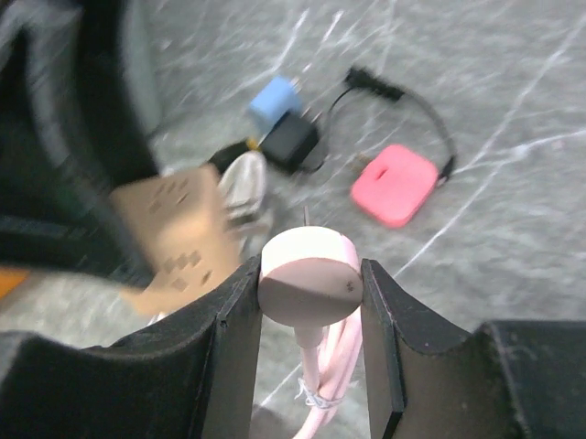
Pixel column 76, row 335 lies at roughly 0.355 m from the camera.
The estimated depth of pixel column 249, row 26 from the camera is 0.468 m.
Looking at pixel column 339, row 210 and pixel column 380, row 59, the camera sits closer to pixel column 339, row 210.
The camera depth at pixel column 425, row 272 is 0.312 m.
From where the picture was taken, pixel column 554, row 283 is about 0.287 m away.
